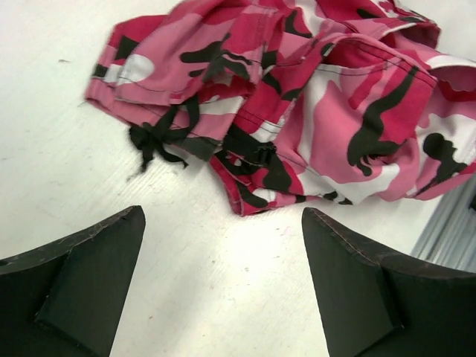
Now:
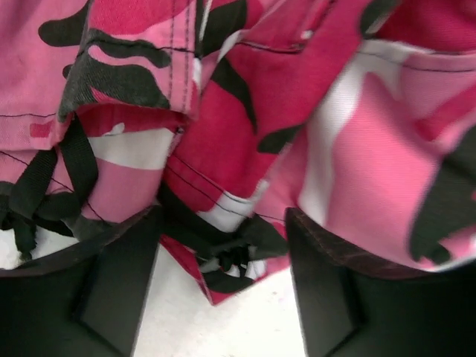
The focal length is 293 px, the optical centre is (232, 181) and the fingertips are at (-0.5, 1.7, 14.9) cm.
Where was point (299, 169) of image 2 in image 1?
[298, 132]
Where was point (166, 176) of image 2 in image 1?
[235, 119]
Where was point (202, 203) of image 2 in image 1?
[253, 128]
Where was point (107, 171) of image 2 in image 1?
[205, 117]
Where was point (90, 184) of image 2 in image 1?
[194, 124]
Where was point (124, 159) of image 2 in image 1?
[215, 112]
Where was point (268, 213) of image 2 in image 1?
[281, 153]
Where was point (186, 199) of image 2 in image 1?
[244, 128]
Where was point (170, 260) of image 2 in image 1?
[217, 191]
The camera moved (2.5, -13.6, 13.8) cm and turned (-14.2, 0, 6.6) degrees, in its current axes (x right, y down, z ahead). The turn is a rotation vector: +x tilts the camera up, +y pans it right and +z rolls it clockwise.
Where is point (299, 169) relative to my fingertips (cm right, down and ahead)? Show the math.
Match in image 1: (298, 132)
Lens distortion: small
Without the rotation = (298, 132) rotated by (14.2, 0, -6.6) degrees = (292, 44)
Parallax in y = 44 − 169 = -125 px
Pixels from centre = 44 − 181 = -137 px
Depth = (focal length × move down − pixels from centre × move ahead) ÷ parallax = (293 × (-13.6) − (-137) × 13.8) ÷ (-125) = (-3984.8 − (-1890.6)) ÷ (-125) = -2094.2 ÷ (-125) = 16.8 cm
Right of the camera = (x − centre x) × depth ÷ focal length = (299 − 232) × 16.8 ÷ 293 = 3.8 cm
Down from the camera = (y − centre y) × depth ÷ focal length = (169 − 181) × 16.8 ÷ 293 = -0.7 cm
Offset = (right, down, depth) − fingertips = (3.8, -0.7, 16.8) − (-0.5, 1.7, 14.9) = (4.3, -2.4, 1.9) cm
If I closed now, would that point be between the fingertips? no
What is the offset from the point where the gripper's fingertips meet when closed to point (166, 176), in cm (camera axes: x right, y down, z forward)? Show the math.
Match in image 1: (235, 119)
Lens distortion: small
Without the rotation = (235, 119) rotated by (14.2, 0, -6.6) degrees = (223, 37)
Parallax in y = 37 − 176 = -139 px
Pixels from centre = 37 − 181 = -144 px
Depth = (focal length × move down − pixels from centre × move ahead) ÷ parallax = (293 × (-13.6) − (-144) × 13.8) ÷ (-139) = (-3984.8 − (-1987.2)) ÷ (-139) = -1997.6 ÷ (-139) = 14.4 cm
Right of the camera = (x − centre x) × depth ÷ focal length = (166 − 232) × 14.4 ÷ 293 = -3.2 cm
Down from the camera = (y − centre y) × depth ÷ focal length = (176 − 181) × 14.4 ÷ 293 = -0.2 cm
Offset = (right, down, depth) − fingertips = (-3.2, -0.2, 14.4) − (-0.5, 1.7, 14.9) = (-2.7, -1.9, -0.5) cm
If I closed now, would that point be between the fingertips? maybe
